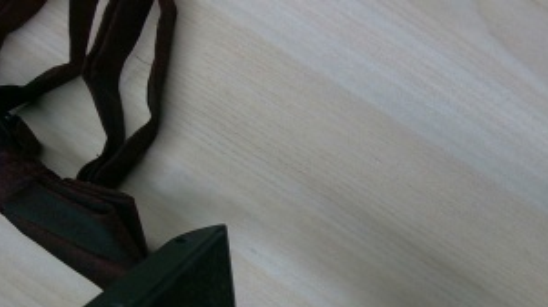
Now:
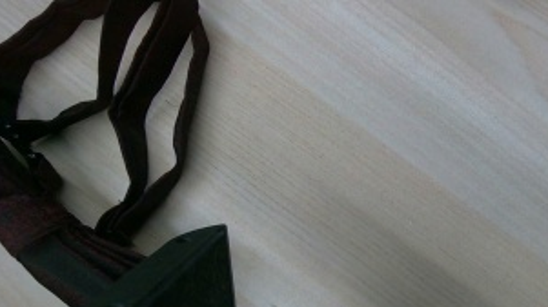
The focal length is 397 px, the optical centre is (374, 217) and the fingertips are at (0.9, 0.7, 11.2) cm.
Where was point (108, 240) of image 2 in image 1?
[89, 183]
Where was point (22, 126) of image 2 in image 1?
out of view
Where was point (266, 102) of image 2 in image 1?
[235, 59]
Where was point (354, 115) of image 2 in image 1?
[319, 66]
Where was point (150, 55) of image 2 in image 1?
[118, 15]
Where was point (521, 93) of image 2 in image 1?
[474, 35]
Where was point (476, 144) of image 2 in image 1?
[435, 85]
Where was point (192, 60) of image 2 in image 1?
[159, 21]
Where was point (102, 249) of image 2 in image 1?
[83, 189]
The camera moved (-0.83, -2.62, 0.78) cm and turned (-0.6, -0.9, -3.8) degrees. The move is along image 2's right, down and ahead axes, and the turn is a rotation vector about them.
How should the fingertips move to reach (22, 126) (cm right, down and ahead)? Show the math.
In image 1: out of view, so can't triangulate
Estimated depth ≈ 15.2 cm
Right of the camera = (x − centre x) × depth ÷ focal length = (22 − 374) × 15.2 ÷ 397 = -13.5 cm
Down from the camera = (y − centre y) × depth ÷ focal length = (126 − 217) × 15.2 ÷ 397 = -3.5 cm
Offset = (right, down, depth) − fingertips = (-13.5, -3.5, 15.2) − (0.9, 0.7, 11.2) = (-14.4, -4.2, 4.0) cm
Between the fingers? no
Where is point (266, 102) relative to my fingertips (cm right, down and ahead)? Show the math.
In image 1: (235, 59)
Lens distortion: small
With the camera's turn undone = (235, 59) rotated by (0.6, 0.9, 3.8) degrees = (252, 46)
Disparity in y = 46 − 102 = -56 px
Pixels from centre = 46 − 217 = -171 px
Depth = (focal length × move down − pixels from centre × move ahead) ÷ disparity = (397 × (-2.62) − (-171) × 0.78) ÷ (-56) = (-1040.14 − (-133.38)) ÷ (-56) = -906.76 ÷ (-56) = 16.2 cm
Right of the camera = (x − centre x) × depth ÷ focal length = (266 − 374) × 16.2 ÷ 397 = -4.4 cm
Down from the camera = (y − centre y) × depth ÷ focal length = (102 − 217) × 16.2 ÷ 397 = -4.7 cm
Offset = (right, down, depth) − fingertips = (-4.4, -4.7, 16.2) − (0.9, 0.7, 11.2) = (-5.3, -5.4, 5.0) cm
Between the fingers? no
